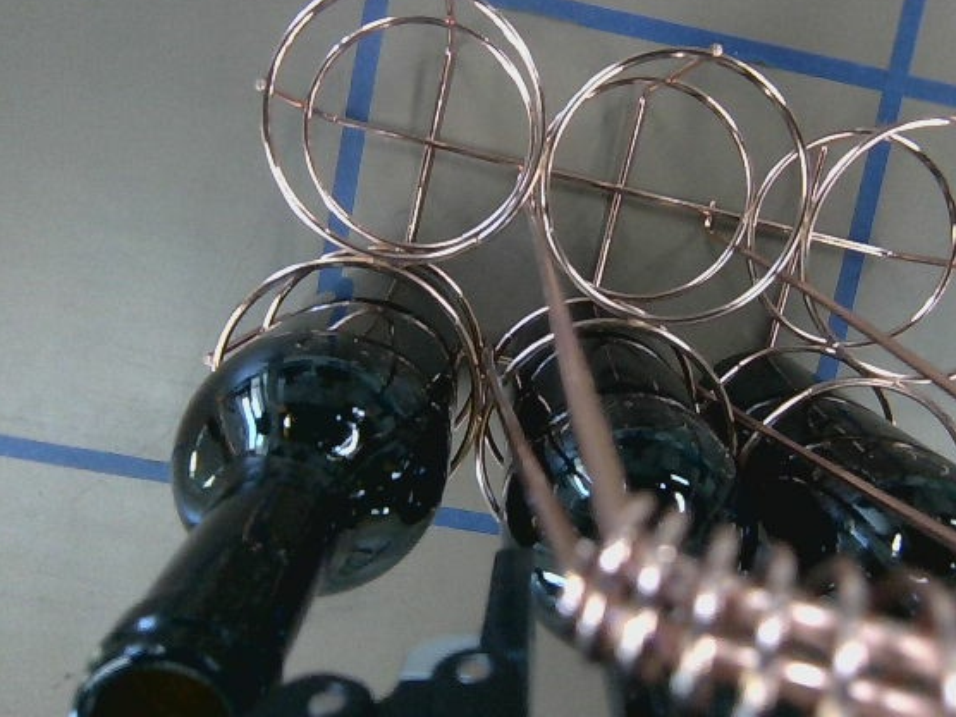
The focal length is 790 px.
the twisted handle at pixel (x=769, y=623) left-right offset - right: 25 mm
